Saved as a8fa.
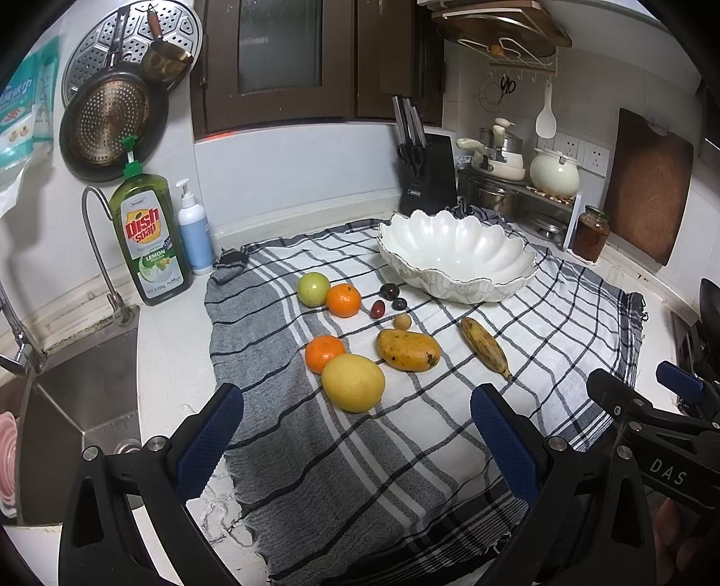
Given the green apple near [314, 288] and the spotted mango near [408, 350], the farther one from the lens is the green apple.
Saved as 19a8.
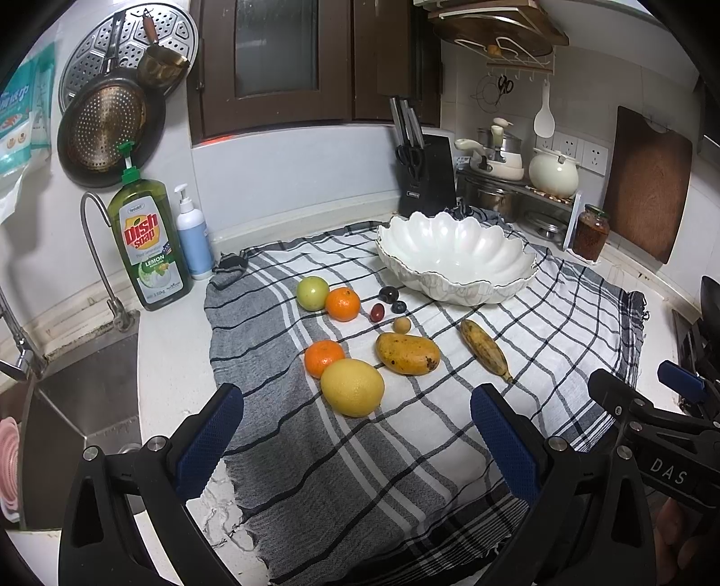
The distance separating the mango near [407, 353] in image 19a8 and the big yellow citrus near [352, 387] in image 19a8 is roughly 8.0 cm.
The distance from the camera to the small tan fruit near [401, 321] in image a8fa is 35.5 cm.
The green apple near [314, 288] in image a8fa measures 4.7 cm across.
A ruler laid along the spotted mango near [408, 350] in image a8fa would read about 7.5 cm.
